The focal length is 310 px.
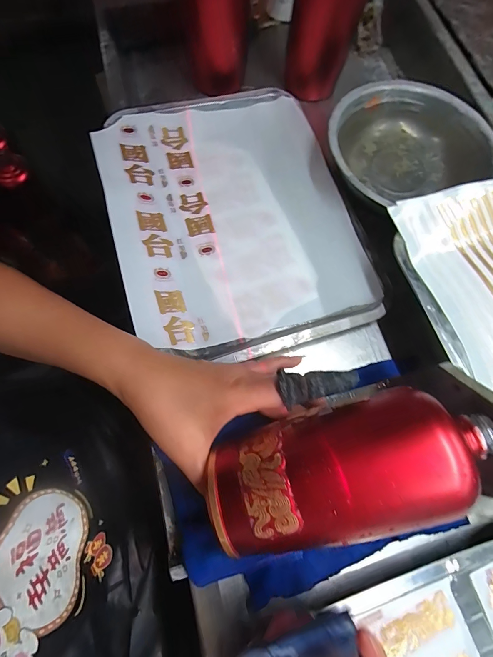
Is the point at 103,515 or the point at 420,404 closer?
the point at 420,404

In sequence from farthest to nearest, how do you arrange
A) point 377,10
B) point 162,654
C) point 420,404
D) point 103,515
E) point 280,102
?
point 377,10, point 280,102, point 162,654, point 103,515, point 420,404

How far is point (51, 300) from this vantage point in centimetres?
25.9

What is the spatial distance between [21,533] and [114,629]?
0.453ft

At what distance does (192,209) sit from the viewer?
14.70 inches

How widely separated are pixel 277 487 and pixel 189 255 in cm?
25.7

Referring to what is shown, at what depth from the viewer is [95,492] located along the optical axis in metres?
0.285

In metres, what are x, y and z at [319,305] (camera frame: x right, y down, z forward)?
(0.082, -0.025, 0.348)

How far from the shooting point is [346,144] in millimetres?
401

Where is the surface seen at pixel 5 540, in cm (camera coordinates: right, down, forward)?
(-15.0, 13.2, 19.4)

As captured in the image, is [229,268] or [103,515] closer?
[103,515]

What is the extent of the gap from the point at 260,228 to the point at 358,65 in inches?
13.92

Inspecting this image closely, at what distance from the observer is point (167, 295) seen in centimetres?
32.6

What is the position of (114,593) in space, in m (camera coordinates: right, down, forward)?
(-0.116, 0.234, 0.275)

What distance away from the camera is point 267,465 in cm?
19.6

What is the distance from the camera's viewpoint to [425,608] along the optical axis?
0.856 ft

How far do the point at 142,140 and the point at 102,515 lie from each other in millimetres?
414

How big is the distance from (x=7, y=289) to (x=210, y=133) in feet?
0.991

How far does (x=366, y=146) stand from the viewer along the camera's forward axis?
405mm

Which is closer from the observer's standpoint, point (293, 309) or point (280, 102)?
point (293, 309)

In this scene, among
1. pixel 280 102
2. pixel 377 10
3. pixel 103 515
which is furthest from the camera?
pixel 377 10

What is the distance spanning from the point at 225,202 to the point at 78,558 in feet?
1.241

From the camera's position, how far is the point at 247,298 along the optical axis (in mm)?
344
